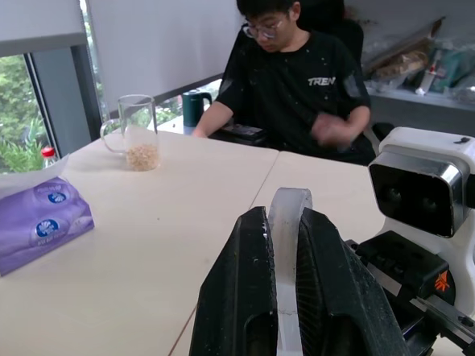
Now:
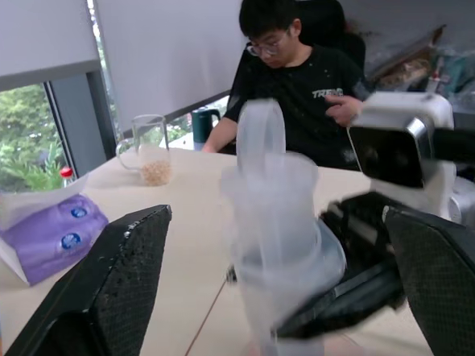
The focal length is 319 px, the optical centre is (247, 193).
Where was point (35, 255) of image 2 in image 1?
[6, 243]
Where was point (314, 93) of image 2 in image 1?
[310, 80]
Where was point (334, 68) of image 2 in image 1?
[331, 56]
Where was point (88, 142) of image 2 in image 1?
[72, 122]
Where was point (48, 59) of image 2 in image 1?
[29, 29]
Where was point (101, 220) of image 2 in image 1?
[82, 206]
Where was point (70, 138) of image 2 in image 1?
[53, 115]
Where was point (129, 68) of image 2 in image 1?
[117, 44]
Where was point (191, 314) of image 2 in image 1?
[175, 310]
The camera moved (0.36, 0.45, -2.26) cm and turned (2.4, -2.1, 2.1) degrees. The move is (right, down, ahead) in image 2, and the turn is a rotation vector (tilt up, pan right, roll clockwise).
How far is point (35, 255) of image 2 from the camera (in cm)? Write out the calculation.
In image 1: (6, 243)
Lens distortion: small
With the camera's turn undone = (6, 243) rotated by (-2.4, 2.1, -2.1) degrees = (24, 264)
Shift in x = 24 - 35 = -11 px
Pixels from centre = 24 - 247 = -223 px
Depth = (focal length · move right - pixels from centre · move ahead) / shift = (319 · 0.36 - (-223) · (-2.26)) / (-11) = (114.84 - 503.98) / (-11) = -389.14 / (-11) = 35.4 cm
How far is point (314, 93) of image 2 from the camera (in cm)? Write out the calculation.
In image 1: (310, 80)
Lens distortion: small
With the camera's turn undone = (310, 80) rotated by (-2.4, 2.1, -2.1) degrees = (317, 92)
Shift in x = 317 - 314 = 3 px, too small to triangulate
Estimated depth ≈ 105.4 cm
